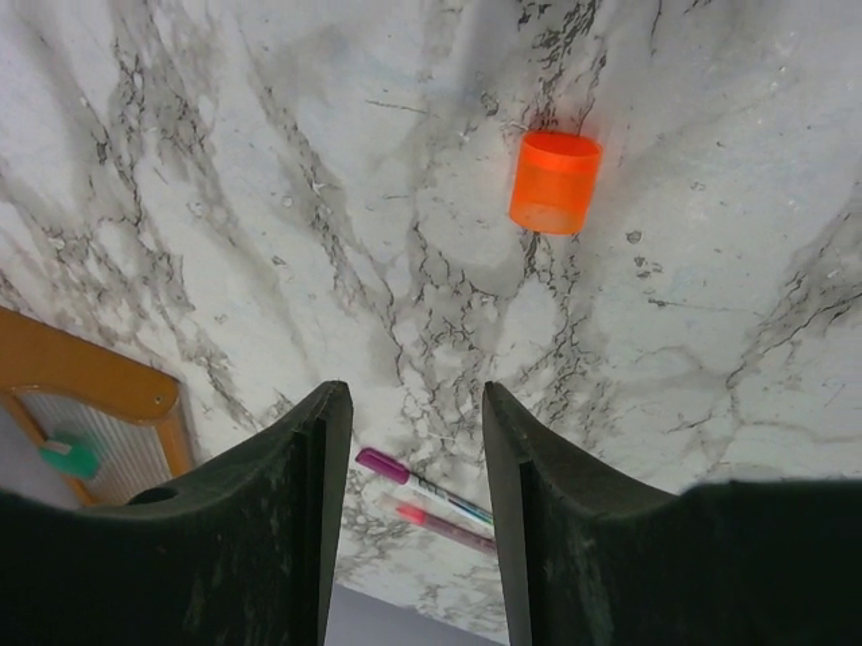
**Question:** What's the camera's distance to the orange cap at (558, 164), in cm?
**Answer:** Close to 16.7 cm.

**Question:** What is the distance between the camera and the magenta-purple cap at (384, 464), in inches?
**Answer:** Close to 15.4 in.

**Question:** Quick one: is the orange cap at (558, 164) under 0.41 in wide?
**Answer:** No.

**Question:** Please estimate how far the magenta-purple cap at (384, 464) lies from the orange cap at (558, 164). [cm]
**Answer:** Estimated: 28.3 cm.

